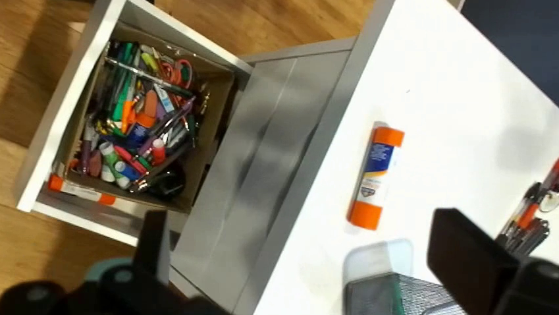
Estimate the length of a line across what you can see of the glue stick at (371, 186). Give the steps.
Physical size ≈ 10.9 cm
Endpoints: (360, 227), (389, 127)
Size in pixels = √((389 - 360)² + (227 - 127)²) = 104 px
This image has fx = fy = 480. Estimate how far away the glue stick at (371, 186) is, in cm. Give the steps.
Depth = focal length · physical size / size in pixels = 480 · 10.9 / 104 = 50.3 cm
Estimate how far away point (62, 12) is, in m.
1.072
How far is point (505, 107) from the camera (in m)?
0.596
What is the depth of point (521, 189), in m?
0.641
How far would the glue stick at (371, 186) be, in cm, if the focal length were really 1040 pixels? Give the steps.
Depth = focal length · physical size / size in pixels = 1040 · 10.9 / 104 = 109.0 cm
